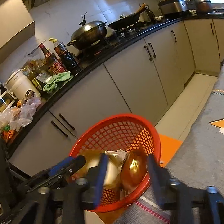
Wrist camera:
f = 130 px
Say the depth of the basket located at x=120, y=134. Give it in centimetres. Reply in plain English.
Relative to the camera, the basket located at x=120, y=134 sits at a depth of 31.0 cm.
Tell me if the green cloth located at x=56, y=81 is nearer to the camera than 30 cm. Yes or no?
No.
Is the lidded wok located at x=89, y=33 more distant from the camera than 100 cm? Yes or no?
No.
